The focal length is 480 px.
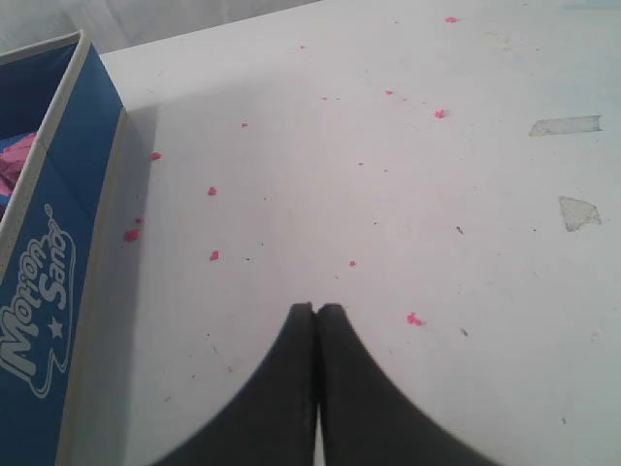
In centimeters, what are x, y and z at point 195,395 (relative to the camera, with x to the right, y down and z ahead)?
(-5.6, 9.1, 23.8)

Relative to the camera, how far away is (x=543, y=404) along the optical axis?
0.209 meters

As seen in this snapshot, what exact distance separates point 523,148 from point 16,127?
44.2cm

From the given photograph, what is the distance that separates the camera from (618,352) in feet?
0.726

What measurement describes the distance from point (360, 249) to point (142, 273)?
141 millimetres

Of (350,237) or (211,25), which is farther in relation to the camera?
(211,25)

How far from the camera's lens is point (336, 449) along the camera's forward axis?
62 mm

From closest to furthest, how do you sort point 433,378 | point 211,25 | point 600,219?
point 433,378 → point 600,219 → point 211,25

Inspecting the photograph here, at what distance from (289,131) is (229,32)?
27.6 centimetres

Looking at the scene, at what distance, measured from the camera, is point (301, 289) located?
0.279 meters

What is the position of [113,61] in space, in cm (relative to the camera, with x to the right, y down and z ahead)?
(-25.0, -19.1, 61.5)

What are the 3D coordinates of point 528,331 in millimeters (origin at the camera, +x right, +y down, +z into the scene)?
(108, 59, 236)

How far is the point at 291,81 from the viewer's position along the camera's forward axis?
1.583ft

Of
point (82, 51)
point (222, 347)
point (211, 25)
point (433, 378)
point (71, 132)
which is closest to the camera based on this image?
point (433, 378)

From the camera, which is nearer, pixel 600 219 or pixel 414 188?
pixel 600 219

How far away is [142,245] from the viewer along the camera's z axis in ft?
1.086

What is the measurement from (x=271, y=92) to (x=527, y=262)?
11.70 inches

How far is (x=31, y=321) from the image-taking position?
21.9 centimetres

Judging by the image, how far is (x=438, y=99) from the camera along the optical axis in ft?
1.343

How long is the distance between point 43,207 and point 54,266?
0.032 metres

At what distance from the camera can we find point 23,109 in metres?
0.441

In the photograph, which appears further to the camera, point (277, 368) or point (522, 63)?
point (522, 63)

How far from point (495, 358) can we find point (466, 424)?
37mm
